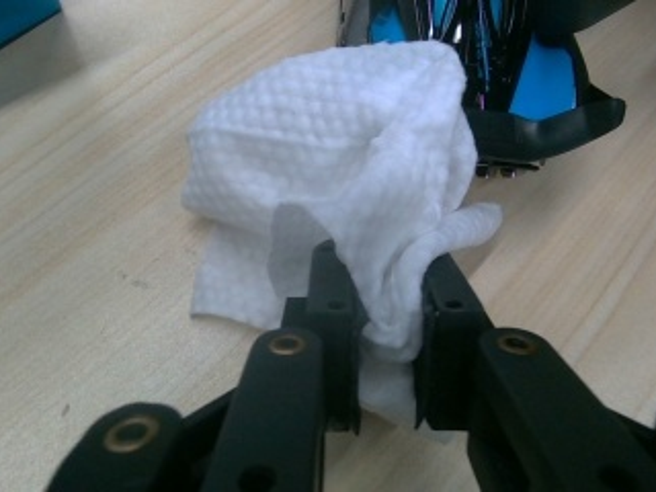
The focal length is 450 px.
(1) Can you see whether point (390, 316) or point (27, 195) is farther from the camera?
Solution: point (27, 195)
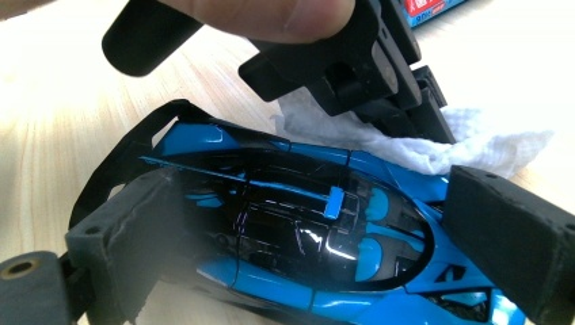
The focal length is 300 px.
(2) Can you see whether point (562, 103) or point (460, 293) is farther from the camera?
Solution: point (562, 103)
